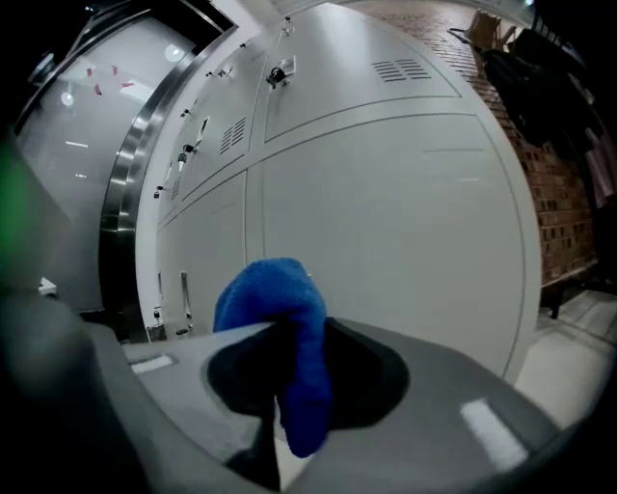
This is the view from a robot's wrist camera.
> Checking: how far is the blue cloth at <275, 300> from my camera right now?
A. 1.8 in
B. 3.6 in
B. 3.6 in
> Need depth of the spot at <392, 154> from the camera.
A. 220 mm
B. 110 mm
B. 110 mm
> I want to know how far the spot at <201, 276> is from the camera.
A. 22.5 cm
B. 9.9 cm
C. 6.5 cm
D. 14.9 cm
A. 22.5 cm
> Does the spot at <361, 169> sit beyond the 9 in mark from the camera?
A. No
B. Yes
A. No
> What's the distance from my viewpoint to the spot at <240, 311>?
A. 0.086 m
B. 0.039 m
A. 0.086 m
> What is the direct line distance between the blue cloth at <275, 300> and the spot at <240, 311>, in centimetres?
2.5 cm
